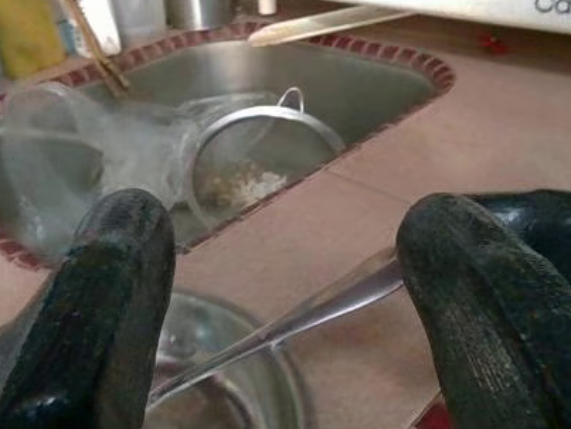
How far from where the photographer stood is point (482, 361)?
2.97 inches

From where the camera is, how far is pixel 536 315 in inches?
2.71

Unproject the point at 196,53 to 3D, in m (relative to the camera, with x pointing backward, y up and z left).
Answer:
(-0.660, 0.191, 0.105)

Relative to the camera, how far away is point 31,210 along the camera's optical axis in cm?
52.0

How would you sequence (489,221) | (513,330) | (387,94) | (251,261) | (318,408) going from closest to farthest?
1. (513,330)
2. (489,221)
3. (318,408)
4. (251,261)
5. (387,94)

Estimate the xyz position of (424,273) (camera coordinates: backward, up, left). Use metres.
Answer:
(-0.097, -0.010, -0.023)

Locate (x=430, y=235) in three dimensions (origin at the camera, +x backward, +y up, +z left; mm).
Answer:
(-98, -3, -24)

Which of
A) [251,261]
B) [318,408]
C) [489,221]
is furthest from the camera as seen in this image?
[251,261]

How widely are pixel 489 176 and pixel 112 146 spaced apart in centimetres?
36.9

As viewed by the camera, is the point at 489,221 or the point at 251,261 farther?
the point at 251,261

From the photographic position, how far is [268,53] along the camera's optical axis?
2.128 feet

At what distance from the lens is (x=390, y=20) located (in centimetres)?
64.0

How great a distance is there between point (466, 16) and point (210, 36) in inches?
11.93

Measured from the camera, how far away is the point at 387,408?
0.726 ft

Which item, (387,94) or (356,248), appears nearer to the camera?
(356,248)

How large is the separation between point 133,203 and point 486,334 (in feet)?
0.196

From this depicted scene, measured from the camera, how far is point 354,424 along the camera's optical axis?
21.6cm

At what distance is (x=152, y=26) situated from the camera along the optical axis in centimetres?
64.6

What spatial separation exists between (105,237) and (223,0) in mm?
654

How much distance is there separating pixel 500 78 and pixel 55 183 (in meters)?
0.415

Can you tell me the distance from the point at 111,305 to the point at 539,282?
53 millimetres

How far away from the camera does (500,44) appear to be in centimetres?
55.0

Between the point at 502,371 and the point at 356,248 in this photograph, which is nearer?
the point at 502,371
